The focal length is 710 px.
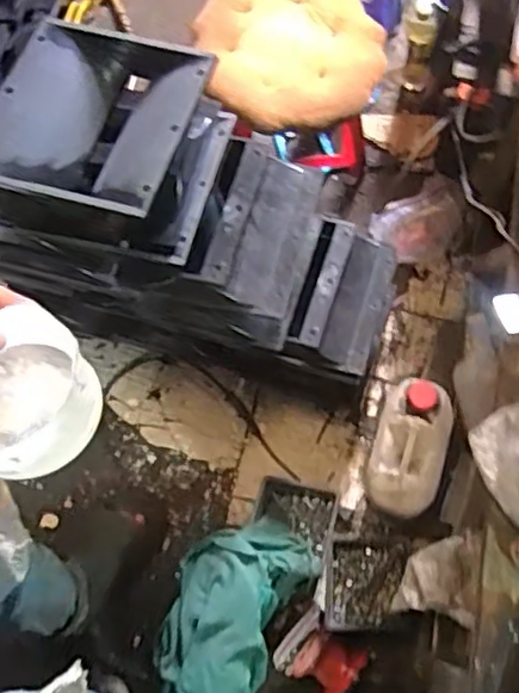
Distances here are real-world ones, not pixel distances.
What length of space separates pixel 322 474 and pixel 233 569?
26.6 centimetres

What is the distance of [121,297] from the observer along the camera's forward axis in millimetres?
1119

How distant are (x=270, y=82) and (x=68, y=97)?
1.373ft

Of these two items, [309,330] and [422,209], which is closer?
[309,330]

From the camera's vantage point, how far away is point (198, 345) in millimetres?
1258

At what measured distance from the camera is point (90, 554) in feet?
4.29

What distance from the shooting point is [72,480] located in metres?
1.31

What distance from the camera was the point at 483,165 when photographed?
1250mm

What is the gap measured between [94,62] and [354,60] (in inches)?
20.44

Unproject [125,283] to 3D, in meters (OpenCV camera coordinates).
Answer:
(-0.176, -0.092, 1.009)

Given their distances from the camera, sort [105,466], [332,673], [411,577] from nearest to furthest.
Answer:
1. [411,577]
2. [332,673]
3. [105,466]

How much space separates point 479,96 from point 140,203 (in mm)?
565

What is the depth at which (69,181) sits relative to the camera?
2.759 ft

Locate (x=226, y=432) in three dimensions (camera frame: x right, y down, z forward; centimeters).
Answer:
(-5.1, 14.6, 133.6)

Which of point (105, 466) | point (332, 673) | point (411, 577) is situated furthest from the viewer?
point (105, 466)

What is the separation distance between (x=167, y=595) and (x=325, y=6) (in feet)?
3.49

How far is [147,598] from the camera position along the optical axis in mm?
1245

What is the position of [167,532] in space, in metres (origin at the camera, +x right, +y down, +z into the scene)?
(-0.141, 0.300, 1.273)

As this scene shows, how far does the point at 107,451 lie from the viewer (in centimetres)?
132.2

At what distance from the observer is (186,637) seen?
104.6cm

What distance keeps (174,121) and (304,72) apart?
0.49m

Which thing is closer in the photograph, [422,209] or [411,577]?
[411,577]
